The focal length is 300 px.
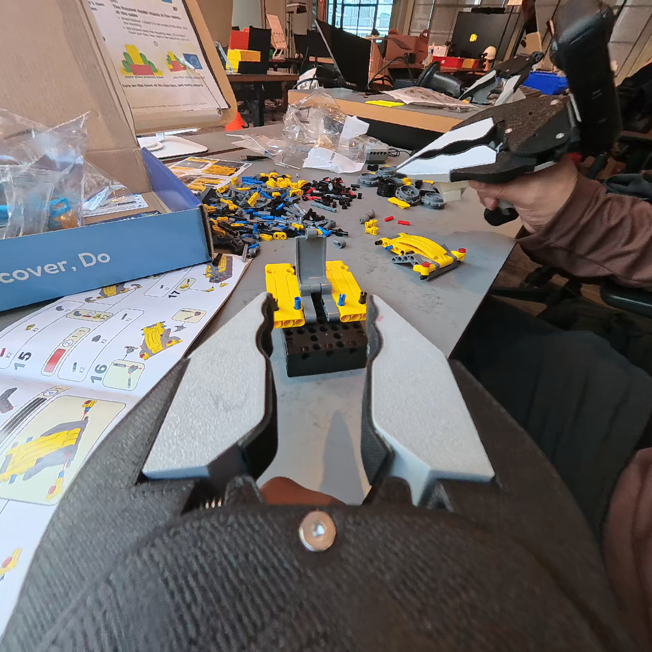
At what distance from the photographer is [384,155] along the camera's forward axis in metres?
0.629

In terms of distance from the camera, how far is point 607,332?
69.6 centimetres

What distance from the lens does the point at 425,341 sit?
0.101 metres

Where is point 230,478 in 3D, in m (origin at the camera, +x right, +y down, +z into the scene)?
(-0.022, 0.034, 0.066)

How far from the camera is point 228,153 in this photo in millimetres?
625

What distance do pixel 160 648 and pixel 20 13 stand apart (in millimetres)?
589

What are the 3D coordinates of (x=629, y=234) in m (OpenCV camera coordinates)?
(0.305, -0.093, 0.304)

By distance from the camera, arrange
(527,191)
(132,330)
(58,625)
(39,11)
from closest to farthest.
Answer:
(58,625), (132,330), (527,191), (39,11)

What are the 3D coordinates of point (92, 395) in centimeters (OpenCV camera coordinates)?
(-13.4, 3.9, 16.6)

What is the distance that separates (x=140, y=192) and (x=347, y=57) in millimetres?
938

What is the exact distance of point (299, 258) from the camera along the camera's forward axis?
8.86 inches

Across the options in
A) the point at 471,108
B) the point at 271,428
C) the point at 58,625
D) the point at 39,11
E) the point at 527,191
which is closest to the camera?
the point at 58,625

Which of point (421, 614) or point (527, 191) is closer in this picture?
point (421, 614)

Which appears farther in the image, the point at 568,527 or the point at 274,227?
the point at 274,227

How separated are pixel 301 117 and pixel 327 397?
2.138ft

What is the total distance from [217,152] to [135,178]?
0.280 m

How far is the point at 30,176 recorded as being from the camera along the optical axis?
0.179m

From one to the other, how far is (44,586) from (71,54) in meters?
0.549

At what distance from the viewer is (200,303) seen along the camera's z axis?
0.248 meters

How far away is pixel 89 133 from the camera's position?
36.3 cm

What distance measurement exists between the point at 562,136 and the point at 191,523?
0.377 meters

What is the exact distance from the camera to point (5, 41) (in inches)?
12.65

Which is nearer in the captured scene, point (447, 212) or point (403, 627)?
point (403, 627)
